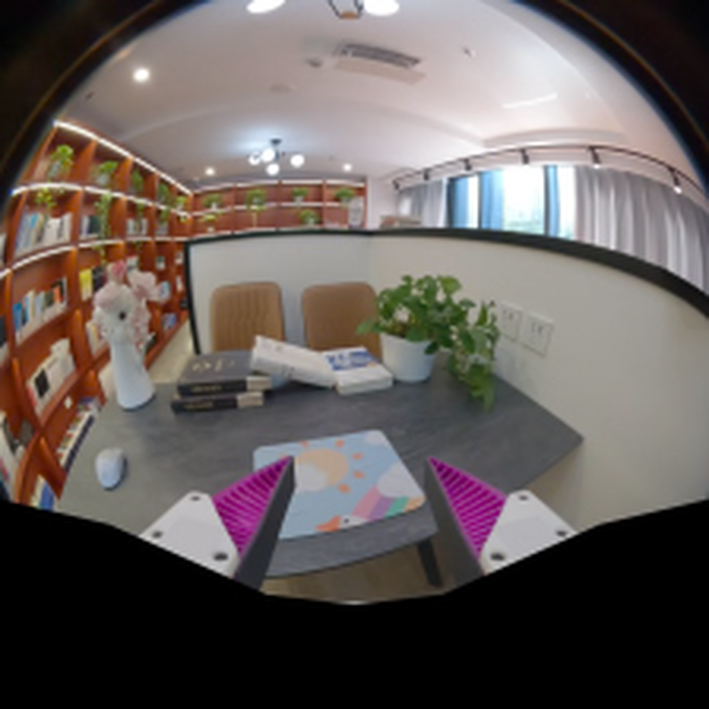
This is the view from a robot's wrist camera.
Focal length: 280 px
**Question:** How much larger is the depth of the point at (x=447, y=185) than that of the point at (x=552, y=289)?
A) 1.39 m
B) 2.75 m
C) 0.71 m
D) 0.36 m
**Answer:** B)

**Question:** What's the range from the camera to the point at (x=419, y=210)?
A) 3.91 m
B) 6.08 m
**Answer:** A)

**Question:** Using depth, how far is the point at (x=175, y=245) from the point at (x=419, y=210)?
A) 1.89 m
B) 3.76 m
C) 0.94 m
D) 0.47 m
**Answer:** B)

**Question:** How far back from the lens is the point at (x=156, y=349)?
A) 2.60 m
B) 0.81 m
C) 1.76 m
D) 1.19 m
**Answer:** A)

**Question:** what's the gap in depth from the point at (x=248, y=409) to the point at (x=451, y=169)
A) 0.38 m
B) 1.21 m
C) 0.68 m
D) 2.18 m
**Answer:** D)

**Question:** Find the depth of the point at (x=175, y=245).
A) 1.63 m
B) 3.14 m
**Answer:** B)

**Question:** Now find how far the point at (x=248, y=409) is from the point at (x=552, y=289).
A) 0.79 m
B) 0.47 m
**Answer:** A)

